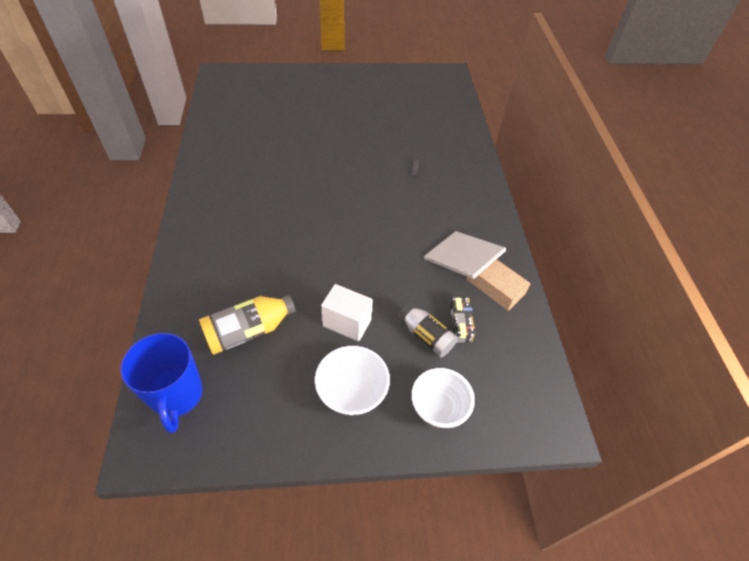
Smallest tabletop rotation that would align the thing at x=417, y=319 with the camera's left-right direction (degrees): 46
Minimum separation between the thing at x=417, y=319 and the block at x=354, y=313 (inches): 2
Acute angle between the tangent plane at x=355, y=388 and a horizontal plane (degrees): 0
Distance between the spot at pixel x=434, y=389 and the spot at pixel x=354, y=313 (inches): 7
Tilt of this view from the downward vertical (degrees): 37
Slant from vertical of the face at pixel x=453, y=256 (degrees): 69
